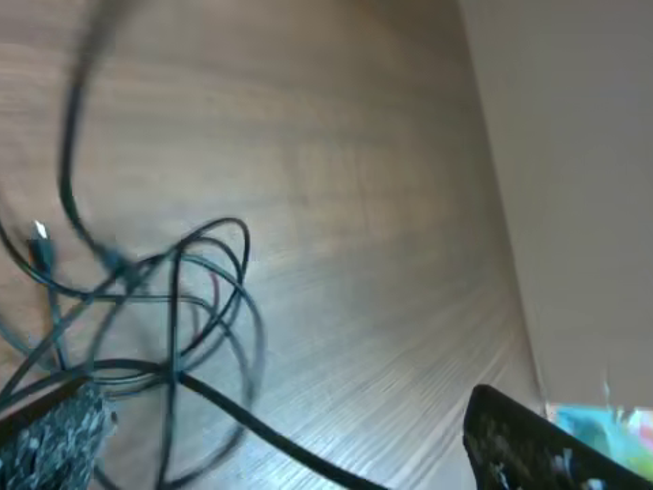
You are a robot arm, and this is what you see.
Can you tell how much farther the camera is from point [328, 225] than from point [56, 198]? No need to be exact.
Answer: Point [328, 225] is 19 cm farther back.
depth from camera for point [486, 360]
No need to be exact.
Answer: Maybe 66 cm.
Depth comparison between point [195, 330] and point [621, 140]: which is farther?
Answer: My answer is point [621, 140].
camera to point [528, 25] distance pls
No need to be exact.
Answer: Roughly 78 cm from the viewpoint.
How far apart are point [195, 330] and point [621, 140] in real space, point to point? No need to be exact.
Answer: Roughly 75 cm in a straight line.
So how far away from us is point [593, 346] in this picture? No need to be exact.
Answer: Point [593, 346] sits about 81 cm away.
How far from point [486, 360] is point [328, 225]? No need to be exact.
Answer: The distance is about 39 cm.
